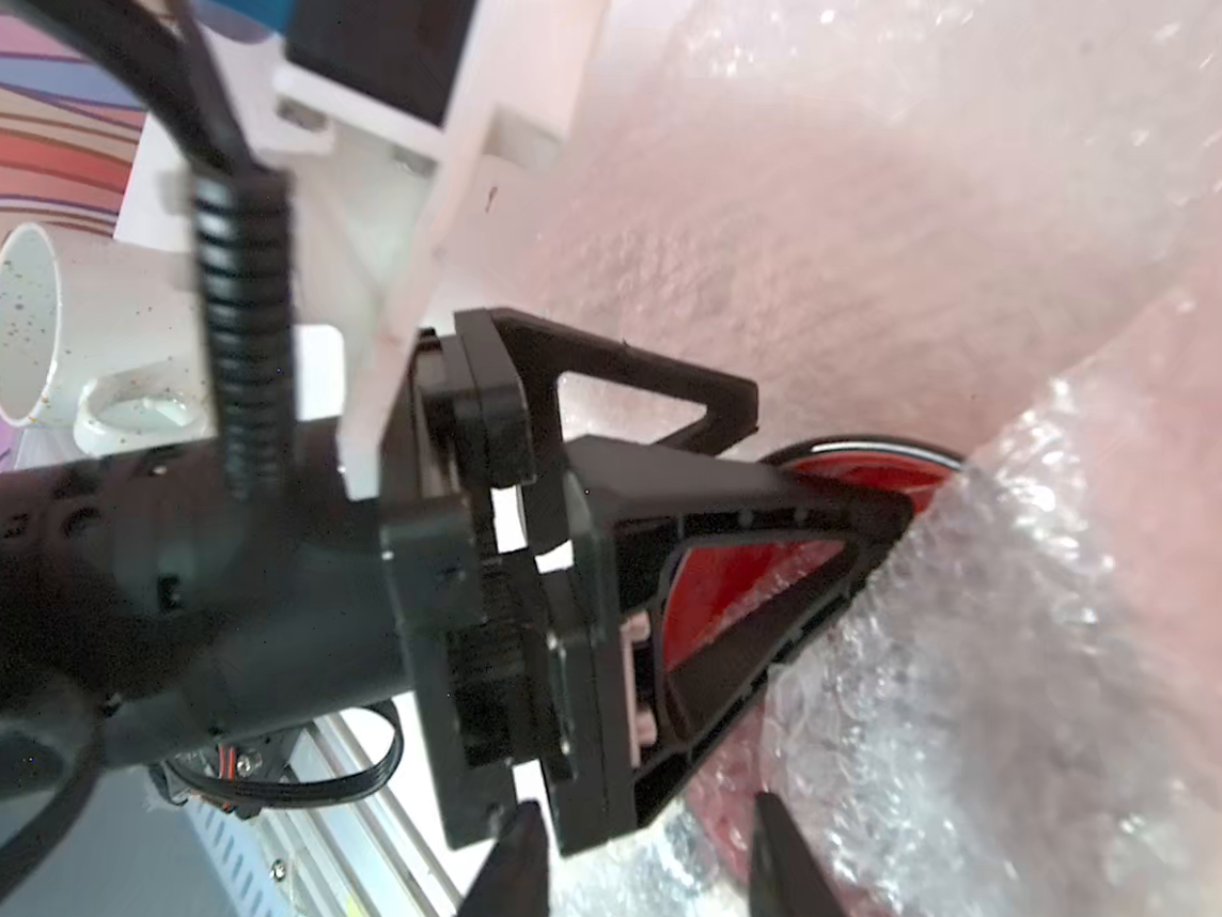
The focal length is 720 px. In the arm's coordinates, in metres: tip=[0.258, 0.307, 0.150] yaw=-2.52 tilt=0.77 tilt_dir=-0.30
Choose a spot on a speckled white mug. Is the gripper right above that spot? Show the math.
Speckled white mug: pixel (83, 329)
Going straight down, the gripper lands at: (895, 666)
Gap right in the image ≈ -0.324 m
Gap up in the image ≈ 0.116 m
Image right, in the arm's axes = (cos(yaw), sin(yaw)) = (cos(-2.52), sin(-2.52)) = (-0.813, -0.582)
Image up, in the arm's axes = (-sin(yaw), cos(yaw)) = (0.582, -0.813)
Move = gap right × image right + gap up × image up = -0.324 × (-0.813, -0.582) + 0.116 × (0.582, -0.813) = (0.331, 0.094) m
Target = tip + move = (0.258, 0.307) + (0.331, 0.094) = (0.589, 0.401) m
Length of the move = √(0.331² + 0.094²) = 0.344 m
Lined up (within 0.02 m)? 0.344 ≥ 0.02, so no
